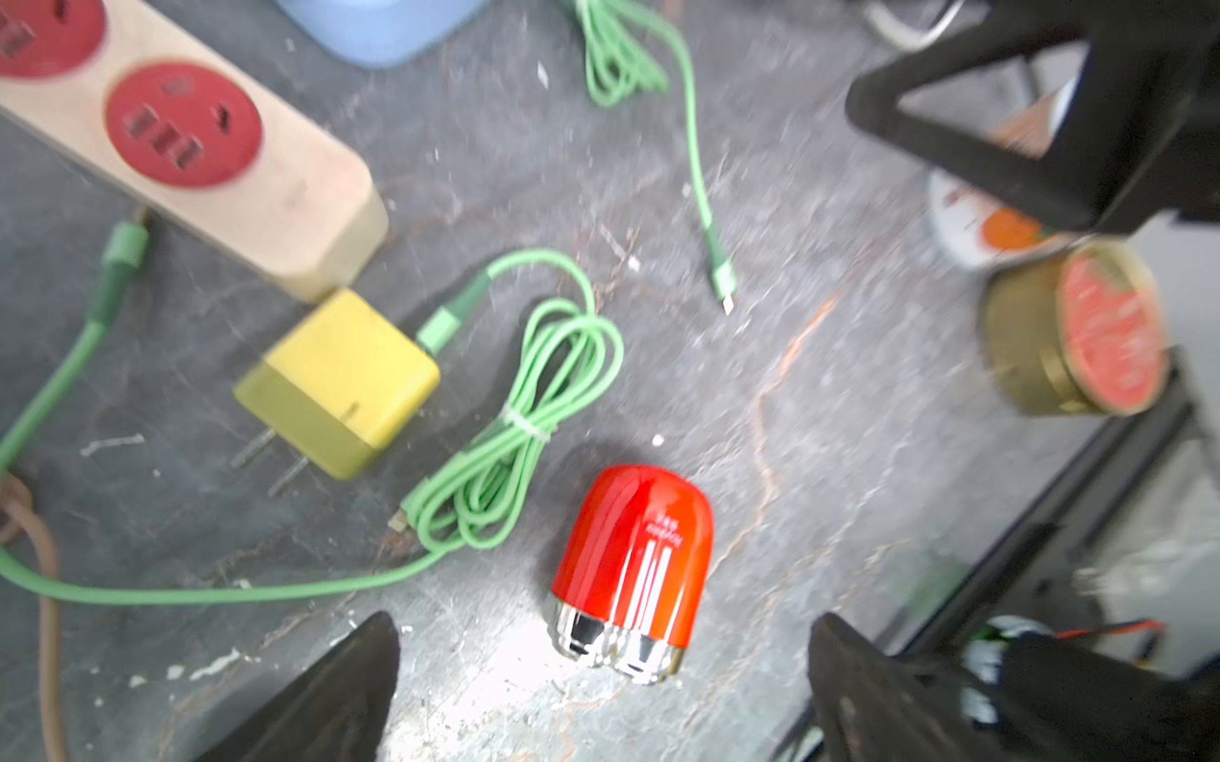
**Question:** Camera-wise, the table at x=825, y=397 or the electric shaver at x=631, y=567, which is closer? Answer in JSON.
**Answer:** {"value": "electric shaver"}

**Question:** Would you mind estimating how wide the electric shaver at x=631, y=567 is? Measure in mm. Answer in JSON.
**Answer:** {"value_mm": 54}

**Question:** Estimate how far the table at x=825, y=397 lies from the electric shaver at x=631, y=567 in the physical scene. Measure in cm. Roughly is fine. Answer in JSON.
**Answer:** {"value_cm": 14}

